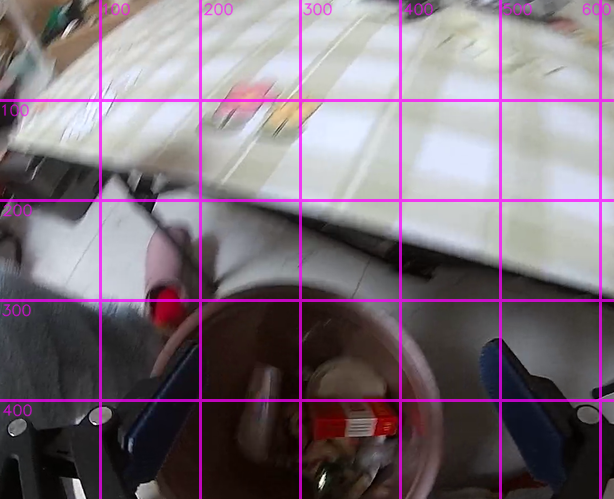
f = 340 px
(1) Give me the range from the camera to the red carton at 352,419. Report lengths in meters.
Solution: Close to 0.334 meters.
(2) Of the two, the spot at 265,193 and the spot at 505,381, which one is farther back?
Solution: The farther one is the spot at 265,193.
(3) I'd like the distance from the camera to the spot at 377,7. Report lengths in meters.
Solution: 0.244 meters, roughly.
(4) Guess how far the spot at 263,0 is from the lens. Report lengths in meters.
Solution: I'd estimate 0.339 meters.
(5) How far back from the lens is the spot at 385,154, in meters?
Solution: 0.158 meters from the camera.
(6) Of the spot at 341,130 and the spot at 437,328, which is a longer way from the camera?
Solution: The spot at 437,328 is deeper.
